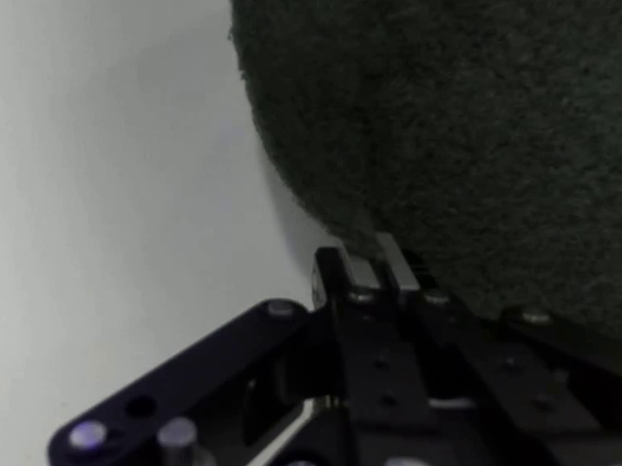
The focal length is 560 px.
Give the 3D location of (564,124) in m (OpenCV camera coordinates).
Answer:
(0.070, -0.031, 0.168)

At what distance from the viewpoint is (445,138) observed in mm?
169

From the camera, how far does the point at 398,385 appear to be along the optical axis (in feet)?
0.31

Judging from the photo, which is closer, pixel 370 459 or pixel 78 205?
pixel 370 459

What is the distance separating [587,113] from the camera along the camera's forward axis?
16.7cm

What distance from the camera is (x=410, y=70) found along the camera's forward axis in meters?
0.17

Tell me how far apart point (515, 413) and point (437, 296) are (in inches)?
1.83

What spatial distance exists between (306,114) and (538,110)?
0.07 meters

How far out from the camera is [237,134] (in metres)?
0.17

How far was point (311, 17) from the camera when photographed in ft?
0.52

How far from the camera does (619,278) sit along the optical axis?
0.571ft

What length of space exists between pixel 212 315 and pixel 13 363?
0.09 m

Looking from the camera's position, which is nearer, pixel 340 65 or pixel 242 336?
pixel 242 336

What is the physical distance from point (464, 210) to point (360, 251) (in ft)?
0.12

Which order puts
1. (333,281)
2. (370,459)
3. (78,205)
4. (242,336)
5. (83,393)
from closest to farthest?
(370,459)
(242,336)
(333,281)
(78,205)
(83,393)

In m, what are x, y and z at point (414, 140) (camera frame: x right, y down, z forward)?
(0.030, -0.027, 0.170)

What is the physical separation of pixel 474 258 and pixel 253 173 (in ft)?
0.23

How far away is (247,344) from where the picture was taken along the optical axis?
110mm

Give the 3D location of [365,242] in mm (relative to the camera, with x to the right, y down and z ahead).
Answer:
(15, 3, 160)

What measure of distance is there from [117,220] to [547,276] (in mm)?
135

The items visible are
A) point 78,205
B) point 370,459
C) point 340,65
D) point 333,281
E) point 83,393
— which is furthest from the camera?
point 83,393

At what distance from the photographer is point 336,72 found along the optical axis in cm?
16.4

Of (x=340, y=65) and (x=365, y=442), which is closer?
(x=365, y=442)
